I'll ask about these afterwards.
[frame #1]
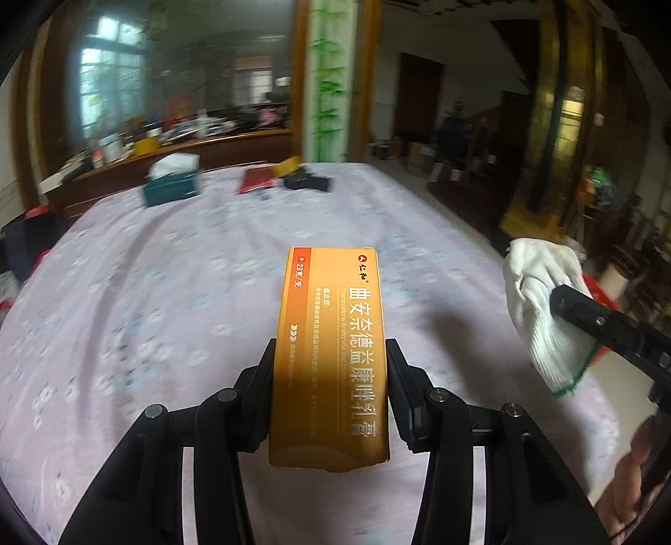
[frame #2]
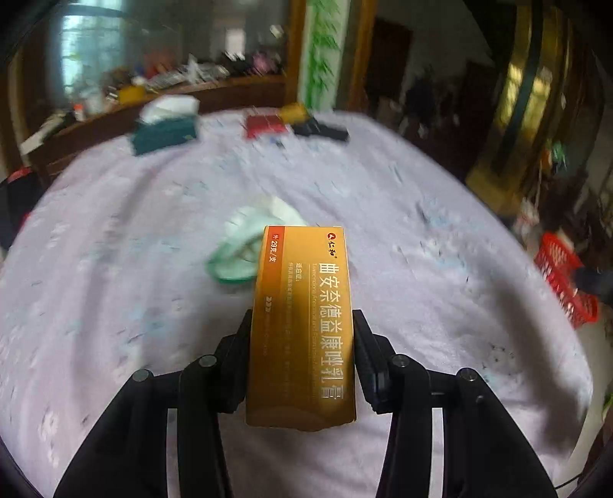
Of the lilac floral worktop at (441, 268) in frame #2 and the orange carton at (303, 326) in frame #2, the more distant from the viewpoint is the lilac floral worktop.
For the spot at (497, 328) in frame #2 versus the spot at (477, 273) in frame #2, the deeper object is the spot at (477, 273) in frame #2.
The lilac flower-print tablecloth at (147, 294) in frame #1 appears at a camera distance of 0.263 metres.
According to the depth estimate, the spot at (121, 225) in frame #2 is 0.218 metres from the camera.
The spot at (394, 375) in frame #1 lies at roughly 0.092 metres from the camera.
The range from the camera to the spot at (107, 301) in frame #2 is 0.159 metres.
